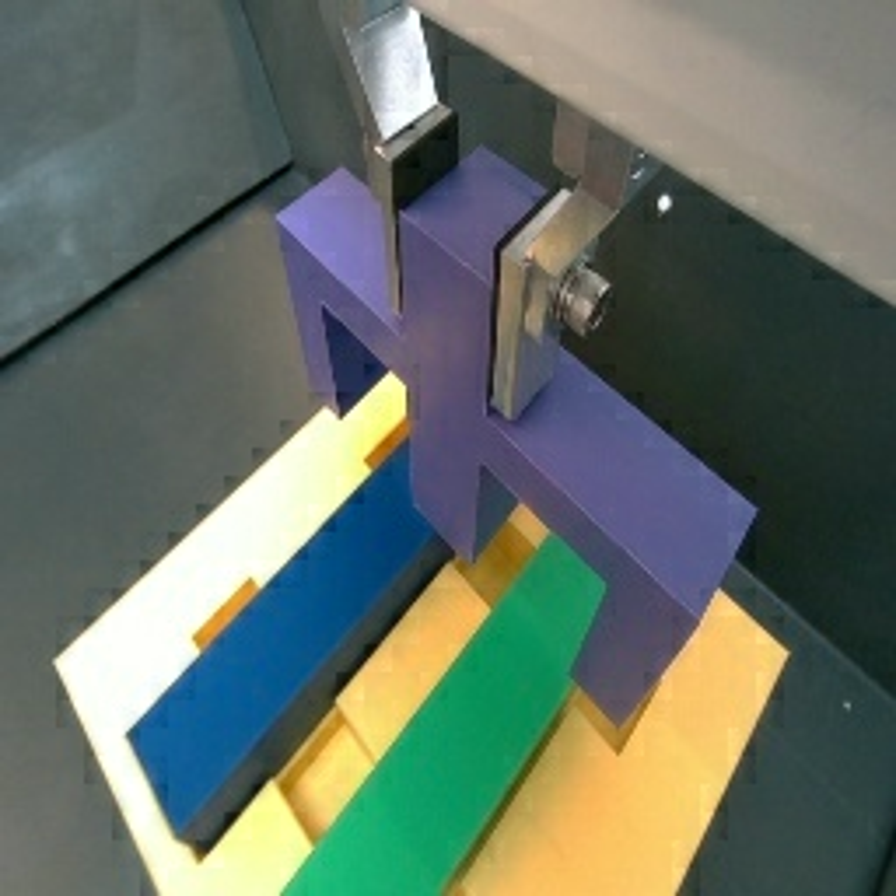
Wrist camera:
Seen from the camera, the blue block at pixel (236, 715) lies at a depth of 20.2 cm.
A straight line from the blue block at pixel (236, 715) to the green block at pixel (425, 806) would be 7.4 cm long.
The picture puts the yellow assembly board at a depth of 21.3 cm.
